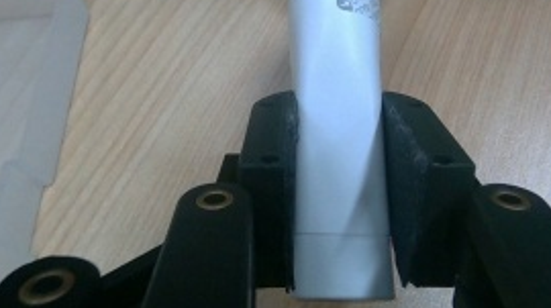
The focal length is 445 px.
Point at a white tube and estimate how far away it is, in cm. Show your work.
Pixel: (333, 117)
Endpoints: (299, 115), (380, 112)
Apparent span = √((380 − 299)² + (115 − 112)²) = 81 px
Physical span ≈ 1.7 cm
Depth = focal length × physical span ÷ apparent span = 445 × 1.7 ÷ 81 = 9.3 cm
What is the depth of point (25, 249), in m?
0.130
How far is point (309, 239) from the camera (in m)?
0.083
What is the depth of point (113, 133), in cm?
14.7
